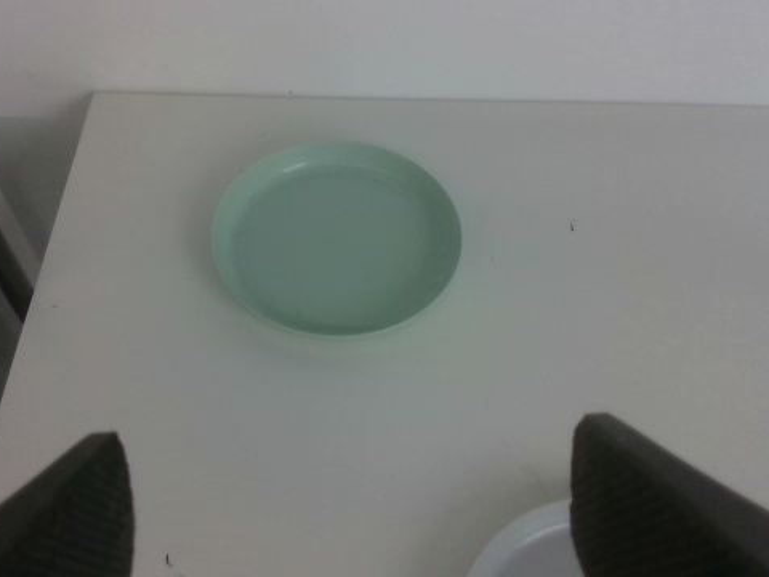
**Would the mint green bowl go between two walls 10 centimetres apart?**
No.

